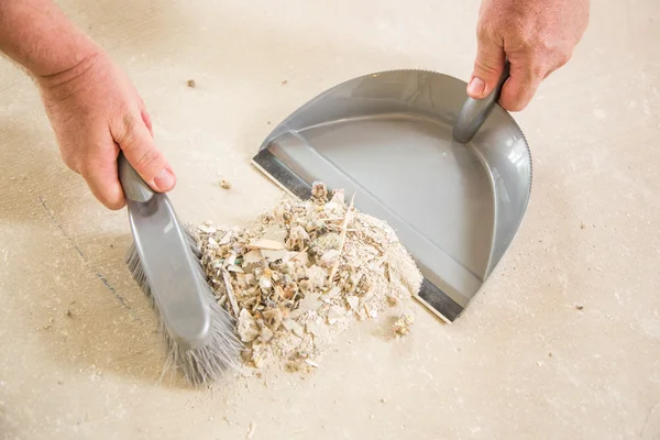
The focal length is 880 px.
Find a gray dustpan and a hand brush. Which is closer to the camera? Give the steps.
Gray dustpan: at (415, 171), depth ≈ 81.7 cm
Hand brush: at (177, 284), depth ≈ 67.8 cm
Compare the depths: 67.8 < 81.7
Closer: hand brush
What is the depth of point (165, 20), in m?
0.932
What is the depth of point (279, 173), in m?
0.819
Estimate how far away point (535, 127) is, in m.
0.898
